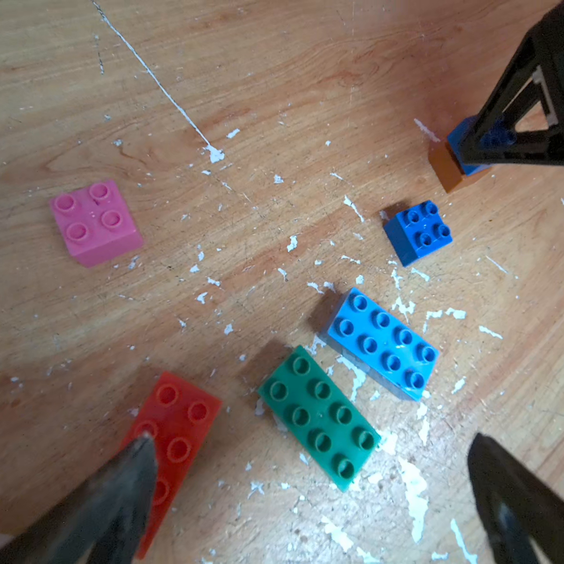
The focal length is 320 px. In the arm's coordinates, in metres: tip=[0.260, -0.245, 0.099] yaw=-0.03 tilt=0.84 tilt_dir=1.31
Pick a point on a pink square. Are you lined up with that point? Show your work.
Pink square: pixel (91, 212)
Spot straight below the gripper: (270, 425)
Error right in the picture ~ -0.099 m
Error up in the picture ~ 0.099 m
Picture right, in the arm's axes = (cos(yaw), sin(yaw)) = (cos(-0.03), sin(-0.03)) = (1.000, -0.030)
Picture up, in the arm's axes = (-sin(yaw), cos(yaw)) = (0.030, 1.000)
Move = error right * picture right + error up * picture up = -0.099 * (1.000, -0.030) + 0.099 * (0.030, 1.000) = (-0.096, 0.102) m
New position = tip + move = (0.260, -0.245) + (-0.096, 0.102) = (0.164, -0.143) m
Length of the move = sqrt((-0.096)**2 + 0.102**2) = 0.140 m
Lined up (within 0.02 m)? 0.140 >= 0.02, so no
